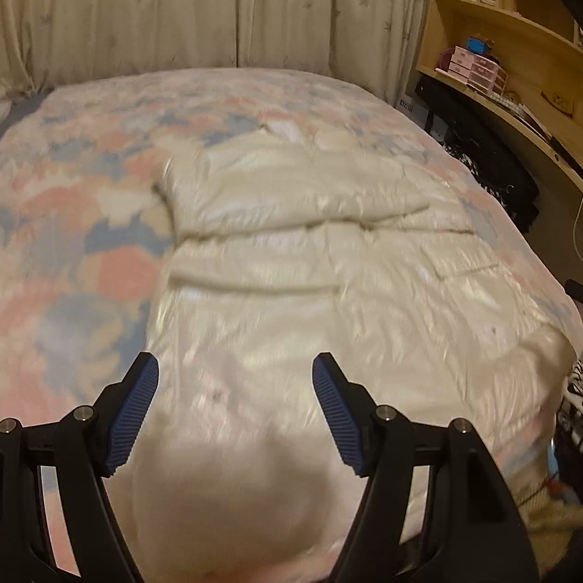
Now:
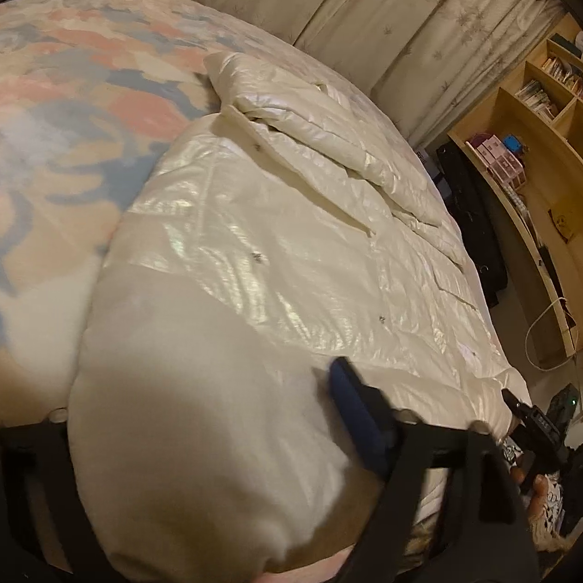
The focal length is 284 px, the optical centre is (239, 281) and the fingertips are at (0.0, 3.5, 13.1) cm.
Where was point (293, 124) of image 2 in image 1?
[234, 225]
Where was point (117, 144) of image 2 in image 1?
[117, 320]
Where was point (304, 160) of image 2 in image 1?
[256, 255]
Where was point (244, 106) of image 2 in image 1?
[190, 232]
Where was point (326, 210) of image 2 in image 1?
[286, 295]
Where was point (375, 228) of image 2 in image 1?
[340, 280]
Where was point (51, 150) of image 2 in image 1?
[79, 346]
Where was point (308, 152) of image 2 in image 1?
[260, 238]
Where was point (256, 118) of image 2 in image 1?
[204, 237]
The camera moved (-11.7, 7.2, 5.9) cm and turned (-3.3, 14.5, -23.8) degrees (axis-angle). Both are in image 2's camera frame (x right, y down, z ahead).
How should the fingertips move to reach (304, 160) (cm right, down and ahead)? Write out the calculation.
Match in image 1: (256, 255)
Lens distortion: large, but it mostly cancels out here
Without the rotation = (256, 255) rotated by (3.3, -14.5, 23.8) degrees = (198, 233)
Parallax in x = 198 - 304 = -106 px
Pixels from centre = 198 - 239 = -41 px
Depth = (focal length * move right - pixels from centre * move ahead) / parallax = (284 * (-11.7) - (-41) * 5.9) / (-106) = (-3322.8 - (-241.9)) / (-106) = -3080.9 / (-106) = 29.1 cm
Right of the camera: about 7.2 cm
Down from the camera: about -13.5 cm
Offset = (right, down, depth) - fingertips = (7.2, -13.5, 29.1) - (0.0, 3.5, 13.1) = (7.2, -17.0, 16.0) cm
Between the fingers? no
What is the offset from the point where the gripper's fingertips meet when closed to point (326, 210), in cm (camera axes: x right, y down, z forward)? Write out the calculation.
Match in image 1: (286, 295)
Lens distortion: small
Without the rotation = (286, 295) rotated by (3.3, -14.5, 23.8) degrees = (209, 282)
Parallax in x = 209 - 326 = -117 px
Pixels from centre = 209 - 239 = -30 px
Depth = (focal length * move right - pixels from centre * move ahead) / parallax = (284 * (-11.7) - (-30) * 5.9) / (-117) = (-3322.8 - (-177)) / (-117) = -3145.8 / (-117) = 26.9 cm
Right of the camera: about 8.7 cm
Down from the camera: about -7.1 cm
Offset = (right, down, depth) - fingertips = (8.7, -7.1, 26.9) - (0.0, 3.5, 13.1) = (8.7, -10.6, 13.8) cm
Between the fingers? no
